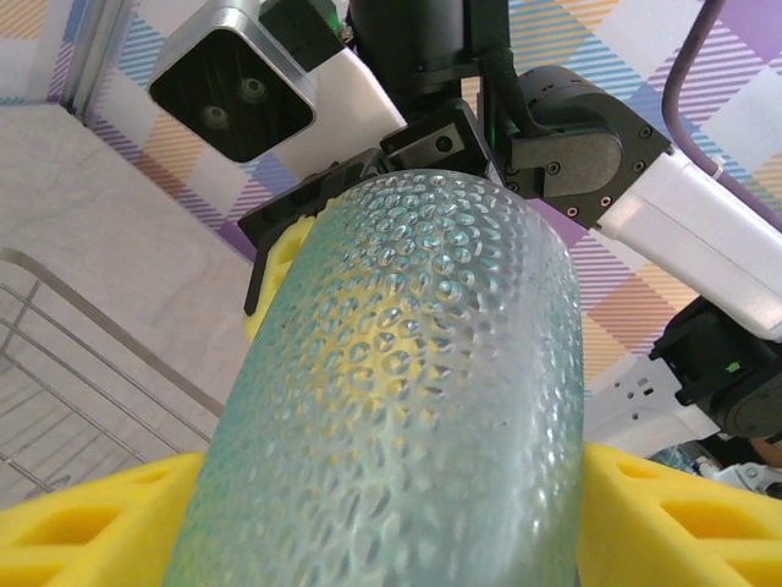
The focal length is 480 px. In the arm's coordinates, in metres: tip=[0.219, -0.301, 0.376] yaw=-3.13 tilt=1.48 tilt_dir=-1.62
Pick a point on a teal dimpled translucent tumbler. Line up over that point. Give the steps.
Teal dimpled translucent tumbler: at (397, 440)
Spot straight below the gripper: (388, 476)
Error right in the image ≈ -0.015 m
Error up in the image ≈ -0.016 m, after correcting for the viewing angle (in raw pixels, the point is above the landing spot)
Image right, in the arm's axes = (cos(yaw), sin(yaw)) = (cos(-3.13), sin(-3.13)) = (-1.000, -0.012)
Image up, in the arm's axes = (-sin(yaw), cos(yaw)) = (0.012, -1.000)
Move = error right × image right + error up × image up = -0.015 × (-1.000, -0.012) + (-0.016) × (0.012, -1.000) = (0.015, 0.016) m
Goal = tip + move = (0.219, -0.301) + (0.015, 0.016) = (0.234, -0.285) m
Distance to move = √(0.015² + 0.016²) = 0.022 m
Lined up already (within 0.02 m)? 0.022 ≥ 0.02, so no
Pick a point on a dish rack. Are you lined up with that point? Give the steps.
Dish rack: at (93, 406)
Spot straight below the gripper: (388, 476)
Error right in the image ≈ -0.083 m
Error up in the image ≈ 0.254 m
Image right, in the arm's axes = (cos(yaw), sin(yaw)) = (cos(-3.13), sin(-3.13)) = (-1.000, -0.012)
Image up, in the arm's axes = (-sin(yaw), cos(yaw)) = (0.012, -1.000)
Move = error right × image right + error up × image up = -0.083 × (-1.000, -0.012) + 0.254 × (0.012, -1.000) = (0.086, -0.253) m
Goal = tip + move = (0.219, -0.301) + (0.086, -0.253) = (0.305, -0.554) m
Distance to move = √(0.086² + (-0.253)²) = 0.267 m
Lined up (within 0.02 m)? 0.267 ≥ 0.02, so no
